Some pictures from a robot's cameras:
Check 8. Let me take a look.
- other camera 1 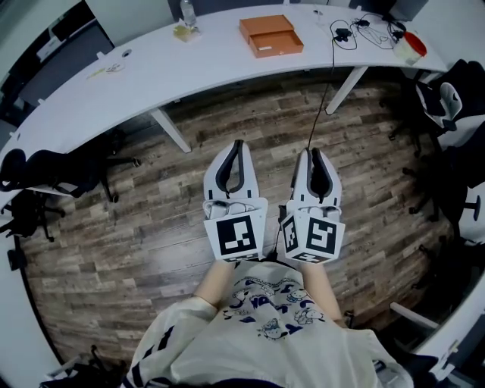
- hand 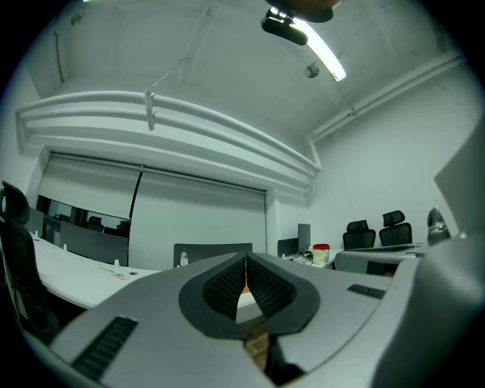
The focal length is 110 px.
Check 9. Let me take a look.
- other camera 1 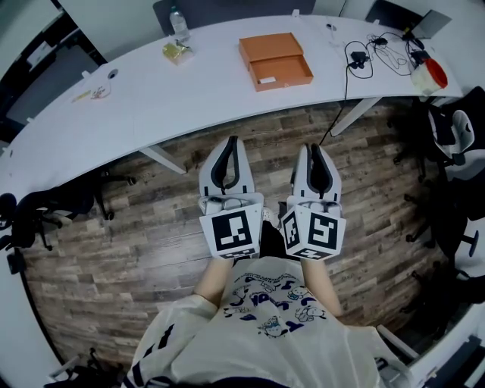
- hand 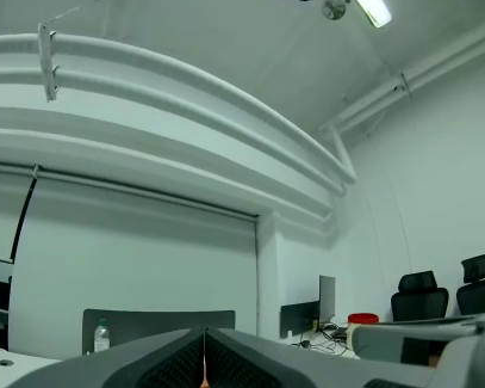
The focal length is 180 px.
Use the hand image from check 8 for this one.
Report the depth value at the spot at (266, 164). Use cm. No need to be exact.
171 cm
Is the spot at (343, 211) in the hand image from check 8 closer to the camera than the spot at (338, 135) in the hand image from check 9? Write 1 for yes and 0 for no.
1
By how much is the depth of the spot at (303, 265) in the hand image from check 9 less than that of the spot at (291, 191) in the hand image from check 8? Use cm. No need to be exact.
41 cm
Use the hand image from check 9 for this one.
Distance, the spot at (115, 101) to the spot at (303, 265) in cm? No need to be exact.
207 cm
